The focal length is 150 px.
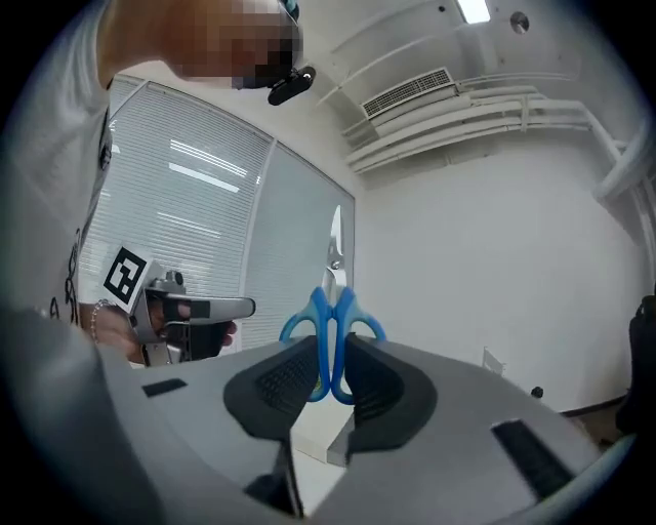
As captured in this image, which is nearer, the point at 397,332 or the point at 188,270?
the point at 188,270

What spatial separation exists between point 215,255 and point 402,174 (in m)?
2.08

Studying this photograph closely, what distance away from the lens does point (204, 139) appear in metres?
0.65

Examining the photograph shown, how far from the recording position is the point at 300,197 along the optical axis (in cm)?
116.5

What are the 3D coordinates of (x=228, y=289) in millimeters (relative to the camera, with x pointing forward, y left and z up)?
(763, 564, -162)

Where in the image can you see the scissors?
(333, 326)

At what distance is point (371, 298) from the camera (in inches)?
63.27

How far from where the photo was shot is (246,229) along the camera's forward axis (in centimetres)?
85.8

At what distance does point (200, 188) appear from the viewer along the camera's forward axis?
66.6cm

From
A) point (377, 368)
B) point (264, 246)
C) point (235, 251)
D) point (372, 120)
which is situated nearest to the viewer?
point (377, 368)

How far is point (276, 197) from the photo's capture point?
39.66 inches

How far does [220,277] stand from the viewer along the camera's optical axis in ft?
2.43

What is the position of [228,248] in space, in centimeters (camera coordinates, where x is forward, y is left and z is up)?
(77.8, 57.0, 6.6)

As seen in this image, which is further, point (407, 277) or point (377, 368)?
point (407, 277)

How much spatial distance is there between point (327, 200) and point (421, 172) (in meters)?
1.19

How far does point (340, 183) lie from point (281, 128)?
2.518ft

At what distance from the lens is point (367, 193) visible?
1.98m

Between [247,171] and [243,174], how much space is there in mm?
39
